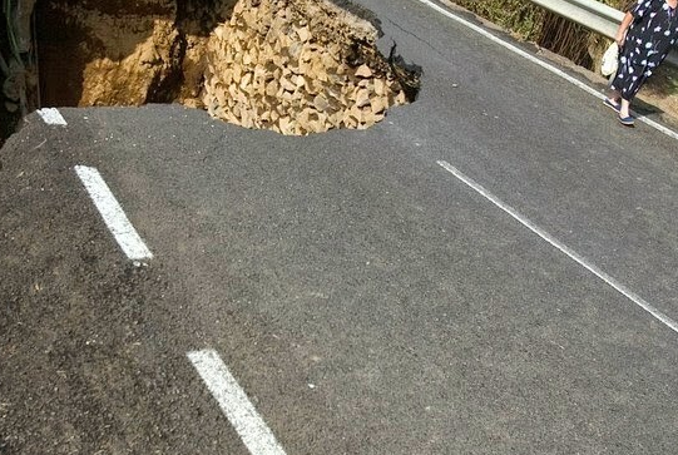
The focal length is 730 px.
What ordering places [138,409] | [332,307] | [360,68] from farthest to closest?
[360,68]
[332,307]
[138,409]

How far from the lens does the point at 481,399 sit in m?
3.97

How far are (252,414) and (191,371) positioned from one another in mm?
393

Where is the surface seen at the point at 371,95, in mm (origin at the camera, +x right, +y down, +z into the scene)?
(345, -1412, 7767)

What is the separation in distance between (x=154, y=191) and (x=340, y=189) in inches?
55.7

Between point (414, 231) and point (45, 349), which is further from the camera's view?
point (414, 231)

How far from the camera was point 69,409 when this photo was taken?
3.29 meters

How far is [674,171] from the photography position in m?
7.33

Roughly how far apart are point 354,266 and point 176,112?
2508mm

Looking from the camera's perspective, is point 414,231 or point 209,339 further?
point 414,231

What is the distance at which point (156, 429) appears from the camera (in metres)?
3.30

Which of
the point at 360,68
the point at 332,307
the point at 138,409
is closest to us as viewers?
the point at 138,409

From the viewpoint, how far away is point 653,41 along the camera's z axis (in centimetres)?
794

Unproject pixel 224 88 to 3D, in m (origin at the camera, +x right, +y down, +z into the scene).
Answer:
(-1.58, -1.93, 9.89)

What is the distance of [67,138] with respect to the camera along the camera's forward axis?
541cm

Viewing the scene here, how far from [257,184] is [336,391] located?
2087mm

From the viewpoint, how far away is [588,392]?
425 cm

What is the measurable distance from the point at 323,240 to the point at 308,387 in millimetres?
1407

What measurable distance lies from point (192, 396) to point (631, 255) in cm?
372

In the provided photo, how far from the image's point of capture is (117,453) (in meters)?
3.16

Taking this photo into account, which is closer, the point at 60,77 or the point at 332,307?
the point at 332,307

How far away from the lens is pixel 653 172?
7.18 m

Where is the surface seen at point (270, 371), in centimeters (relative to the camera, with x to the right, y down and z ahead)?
(-36, 74, 375)
